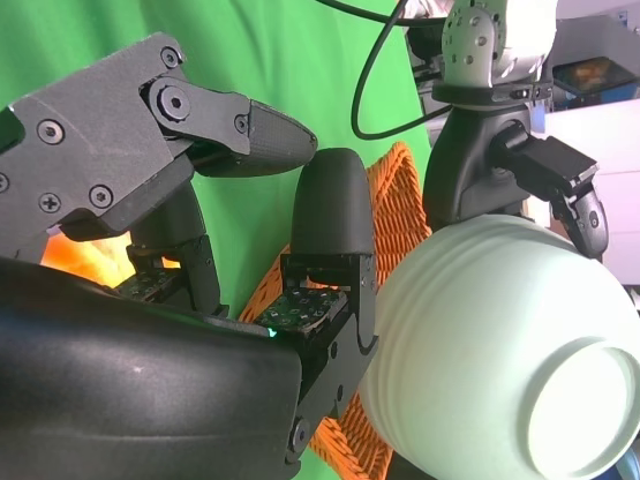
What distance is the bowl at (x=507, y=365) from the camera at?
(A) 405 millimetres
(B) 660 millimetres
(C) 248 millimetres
(C) 248 millimetres
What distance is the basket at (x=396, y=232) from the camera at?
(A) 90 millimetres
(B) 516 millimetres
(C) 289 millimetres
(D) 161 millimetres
(B) 516 millimetres
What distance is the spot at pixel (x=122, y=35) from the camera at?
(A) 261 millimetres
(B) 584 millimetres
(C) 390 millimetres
(A) 261 millimetres
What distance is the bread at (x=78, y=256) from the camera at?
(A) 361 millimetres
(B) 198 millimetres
(B) 198 millimetres
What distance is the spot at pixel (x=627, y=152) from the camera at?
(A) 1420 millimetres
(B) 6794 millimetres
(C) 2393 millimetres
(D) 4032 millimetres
(C) 2393 millimetres
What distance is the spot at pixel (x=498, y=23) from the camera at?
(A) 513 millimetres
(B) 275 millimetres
(B) 275 millimetres
